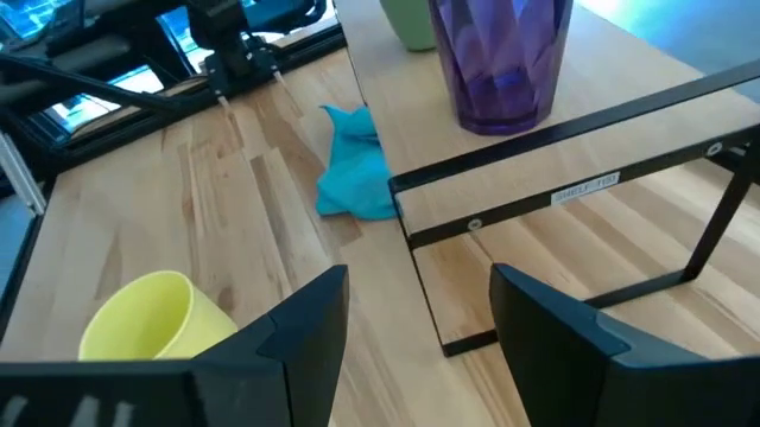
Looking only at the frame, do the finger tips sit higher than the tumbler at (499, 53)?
No.
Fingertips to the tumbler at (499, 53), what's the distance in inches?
5 in.
